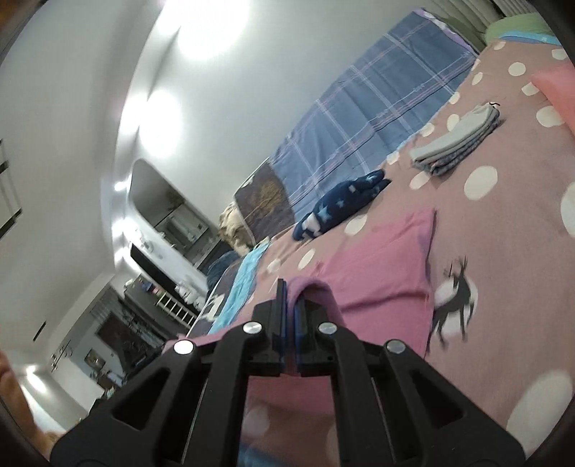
What depth would a depth sensor at the camera report for the spot at <270, 74>? Reply in plain English.
Answer:
The spot at <270, 74> sits 47.5 in from the camera.
distance camera the pink garment seen at <381, 273>
Reply in plain English.
Answer:
Relative to the camera, the pink garment seen at <381, 273> sits at a depth of 12.7 in.
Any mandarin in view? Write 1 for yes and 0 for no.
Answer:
0
